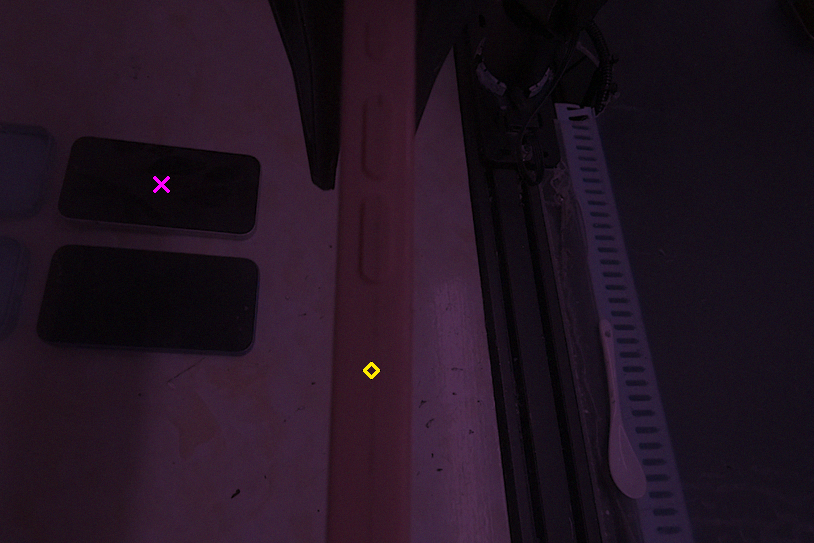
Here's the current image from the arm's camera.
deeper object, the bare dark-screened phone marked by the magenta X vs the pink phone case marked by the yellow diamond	The bare dark-screened phone.
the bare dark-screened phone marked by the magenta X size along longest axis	5.8 in.
